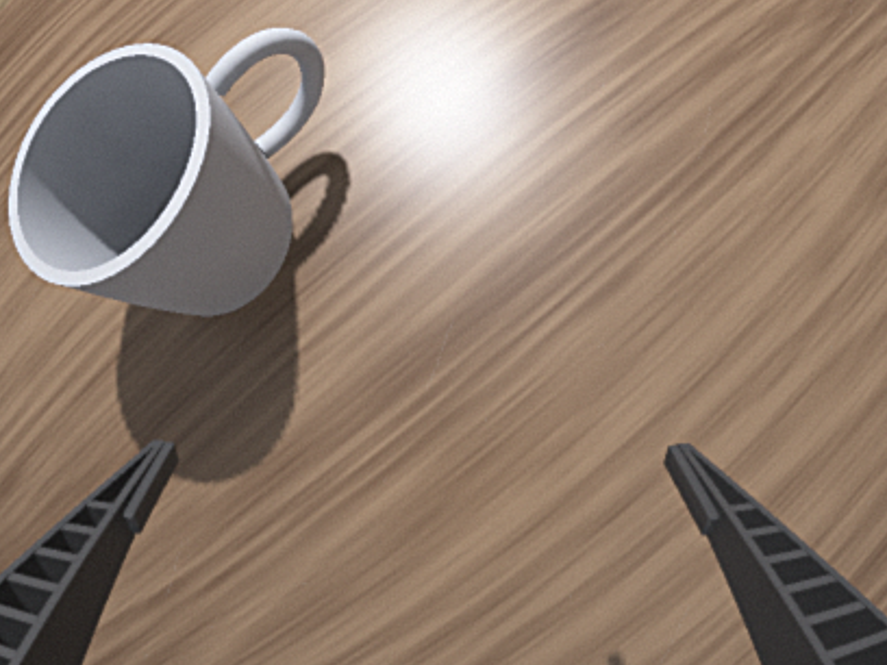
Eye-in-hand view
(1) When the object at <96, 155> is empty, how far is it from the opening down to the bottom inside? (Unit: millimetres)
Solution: 88mm
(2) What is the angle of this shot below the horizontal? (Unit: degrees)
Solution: 82°
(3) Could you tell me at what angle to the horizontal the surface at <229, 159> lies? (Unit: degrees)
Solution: 89°
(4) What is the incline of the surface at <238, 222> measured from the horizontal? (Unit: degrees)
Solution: 88°
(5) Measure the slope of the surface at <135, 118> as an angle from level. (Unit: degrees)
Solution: 88°
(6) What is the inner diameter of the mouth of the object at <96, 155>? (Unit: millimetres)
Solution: 79mm
